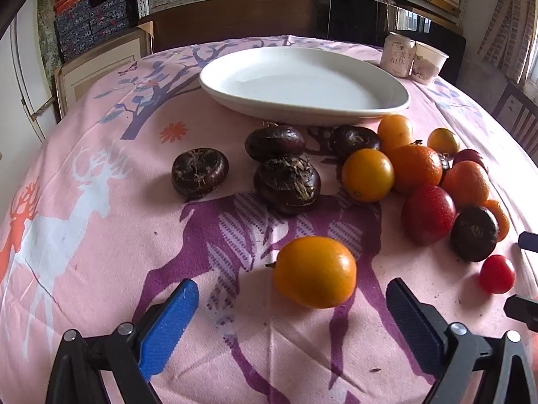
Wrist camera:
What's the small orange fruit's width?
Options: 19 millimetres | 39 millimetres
39 millimetres
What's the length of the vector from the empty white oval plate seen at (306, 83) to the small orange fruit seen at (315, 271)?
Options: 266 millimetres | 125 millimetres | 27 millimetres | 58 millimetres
266 millimetres
